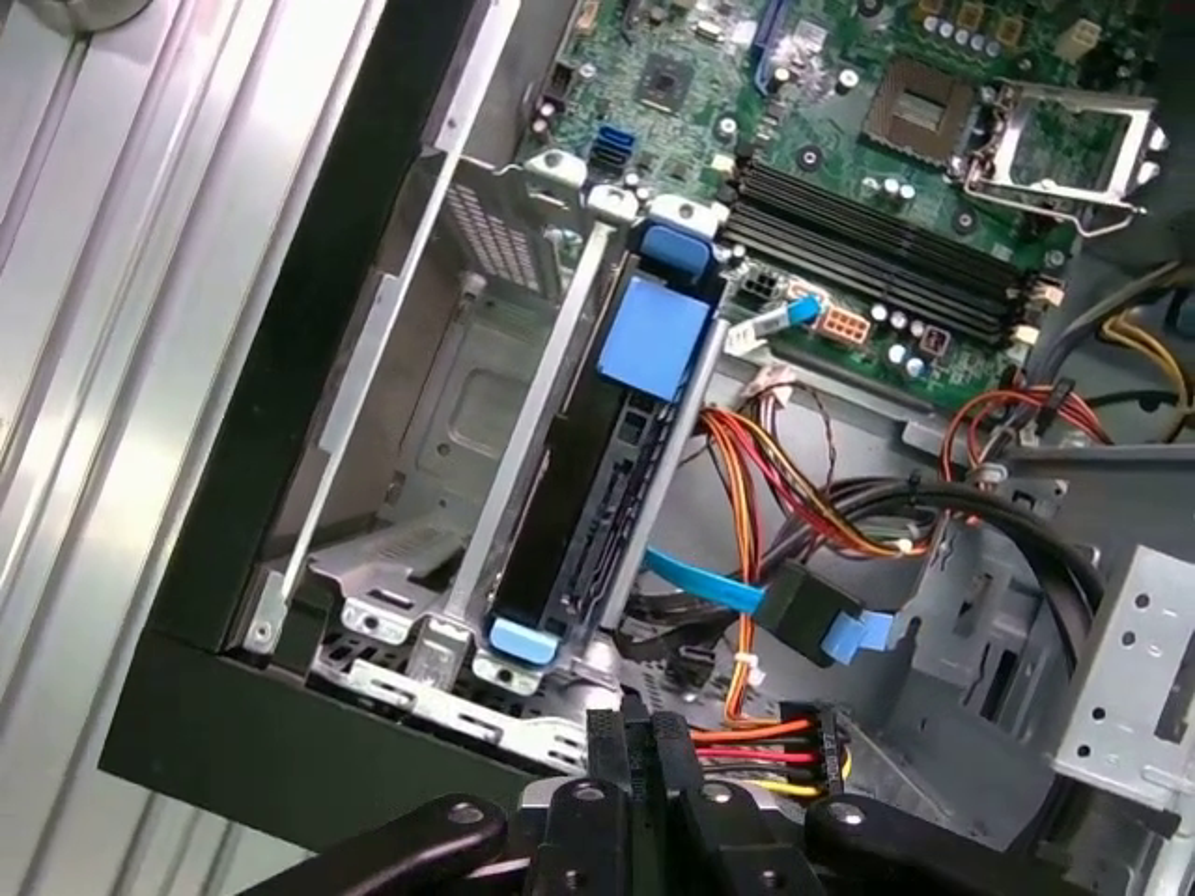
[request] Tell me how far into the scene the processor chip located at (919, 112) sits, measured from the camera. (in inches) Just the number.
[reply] 12.8
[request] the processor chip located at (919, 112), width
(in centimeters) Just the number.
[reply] 4.2
